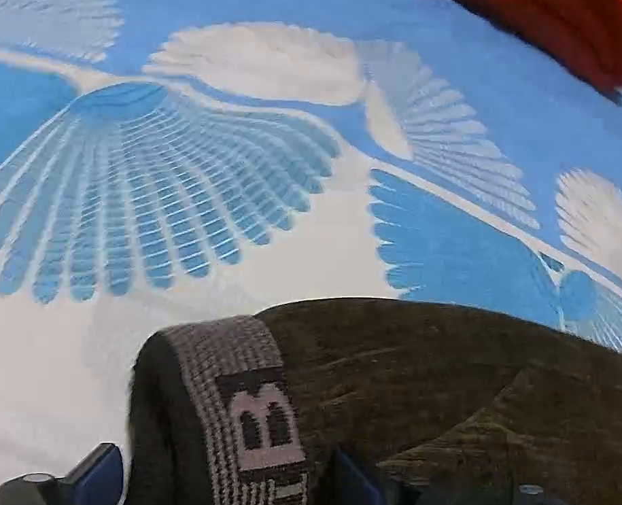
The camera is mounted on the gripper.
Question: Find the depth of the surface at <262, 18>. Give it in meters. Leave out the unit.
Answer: 0.391

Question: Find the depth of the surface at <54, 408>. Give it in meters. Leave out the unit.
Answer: 0.151

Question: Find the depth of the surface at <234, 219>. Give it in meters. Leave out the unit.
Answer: 0.234

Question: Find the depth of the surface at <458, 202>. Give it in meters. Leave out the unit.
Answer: 0.310

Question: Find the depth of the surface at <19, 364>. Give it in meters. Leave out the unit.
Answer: 0.156

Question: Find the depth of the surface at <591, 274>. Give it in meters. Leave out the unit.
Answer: 0.328

